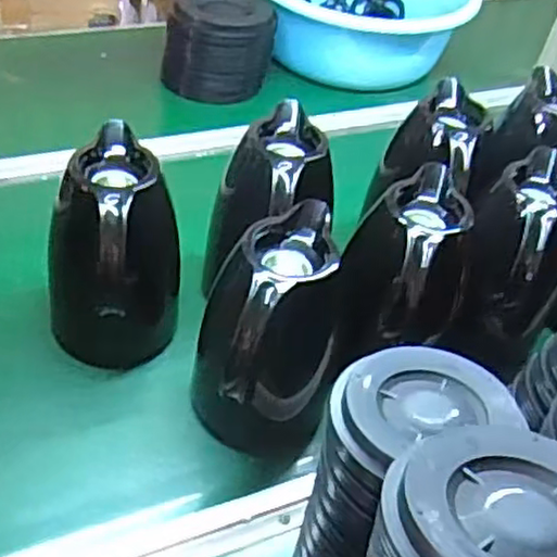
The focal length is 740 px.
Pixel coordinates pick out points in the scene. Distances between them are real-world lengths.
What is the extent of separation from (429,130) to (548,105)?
0.164 meters

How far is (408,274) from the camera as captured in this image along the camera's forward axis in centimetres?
62.8

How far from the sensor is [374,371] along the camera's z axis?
494 mm

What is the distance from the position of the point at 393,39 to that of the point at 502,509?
3.302 ft

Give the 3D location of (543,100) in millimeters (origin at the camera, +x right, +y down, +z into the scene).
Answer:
(300, -202, 879)

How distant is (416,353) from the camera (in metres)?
0.504

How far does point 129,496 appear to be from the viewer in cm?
65.3

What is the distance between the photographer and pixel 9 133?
114.0 centimetres

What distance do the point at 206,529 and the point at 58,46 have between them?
2.734 ft

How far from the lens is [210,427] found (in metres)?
0.695

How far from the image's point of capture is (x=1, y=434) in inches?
25.83

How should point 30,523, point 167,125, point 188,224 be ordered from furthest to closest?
point 167,125, point 188,224, point 30,523

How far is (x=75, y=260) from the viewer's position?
0.663 meters

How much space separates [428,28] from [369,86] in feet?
0.427

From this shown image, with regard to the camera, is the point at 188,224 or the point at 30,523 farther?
the point at 188,224

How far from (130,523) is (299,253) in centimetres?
27.6

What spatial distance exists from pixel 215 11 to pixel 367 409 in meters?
0.796

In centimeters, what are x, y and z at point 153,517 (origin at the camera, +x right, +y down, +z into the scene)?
(-11.0, 21.0, 63.9)

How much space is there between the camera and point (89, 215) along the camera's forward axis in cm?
63.8

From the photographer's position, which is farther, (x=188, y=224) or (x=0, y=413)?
(x=188, y=224)

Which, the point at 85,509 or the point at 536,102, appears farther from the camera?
the point at 536,102

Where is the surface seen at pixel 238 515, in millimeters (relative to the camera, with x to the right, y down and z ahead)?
(-35, 205, 635)

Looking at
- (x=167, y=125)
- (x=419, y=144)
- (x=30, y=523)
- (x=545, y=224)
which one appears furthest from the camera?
(x=167, y=125)
